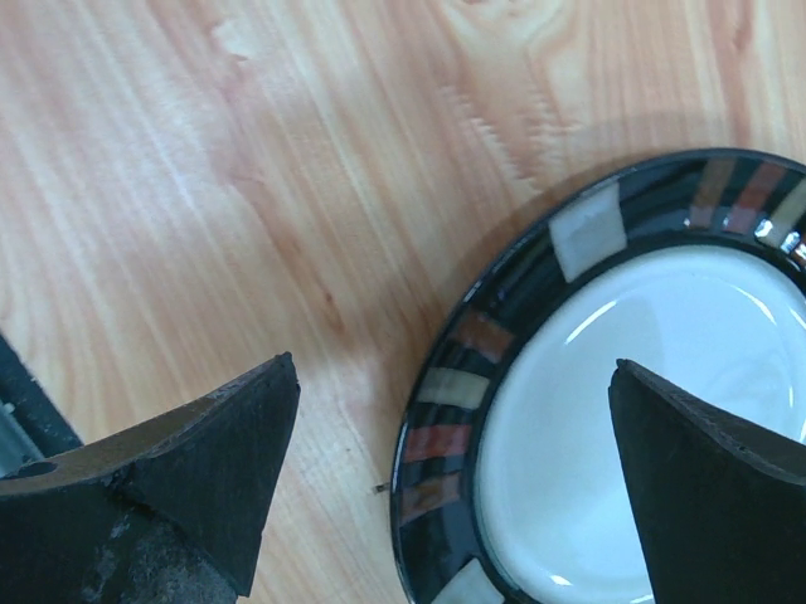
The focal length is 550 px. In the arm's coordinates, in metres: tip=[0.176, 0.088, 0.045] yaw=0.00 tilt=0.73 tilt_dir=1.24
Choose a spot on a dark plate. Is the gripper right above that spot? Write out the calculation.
Dark plate: pixel (743, 200)
Spot straight below the gripper: (440, 357)
Gap right in the image ≈ 0.108 m
Gap up in the image ≈ 0.047 m
Image right, in the arm's axes = (cos(yaw), sin(yaw)) = (cos(0.00), sin(0.00)) = (1.000, 0.000)
Image up, in the arm's axes = (-sin(yaw), cos(yaw)) = (0.000, 1.000)
Move = gap right * image right + gap up * image up = 0.108 * (1.000, 0.000) + 0.047 * (0.000, 1.000) = (0.108, 0.047) m
Goal = tip + move = (0.176, 0.088) + (0.108, 0.047) = (0.284, 0.135) m
Length of the move = sqrt(0.108^2 + 0.047^2) = 0.118 m
Lined up (within 0.02 m)? 0.118 >= 0.02, so no
